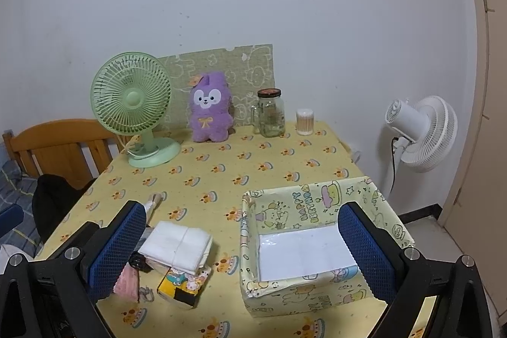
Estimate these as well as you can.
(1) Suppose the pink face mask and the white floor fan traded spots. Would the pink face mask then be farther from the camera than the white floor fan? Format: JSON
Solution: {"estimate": "yes"}
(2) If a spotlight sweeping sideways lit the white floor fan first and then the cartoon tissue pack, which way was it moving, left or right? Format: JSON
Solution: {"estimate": "left"}
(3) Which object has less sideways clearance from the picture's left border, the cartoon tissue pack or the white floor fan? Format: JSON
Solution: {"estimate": "the cartoon tissue pack"}
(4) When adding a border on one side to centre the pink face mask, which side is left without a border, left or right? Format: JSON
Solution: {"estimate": "right"}
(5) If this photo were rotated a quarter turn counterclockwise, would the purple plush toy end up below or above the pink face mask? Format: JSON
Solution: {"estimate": "above"}
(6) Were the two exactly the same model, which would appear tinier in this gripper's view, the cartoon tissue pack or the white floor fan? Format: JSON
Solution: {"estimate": "the white floor fan"}
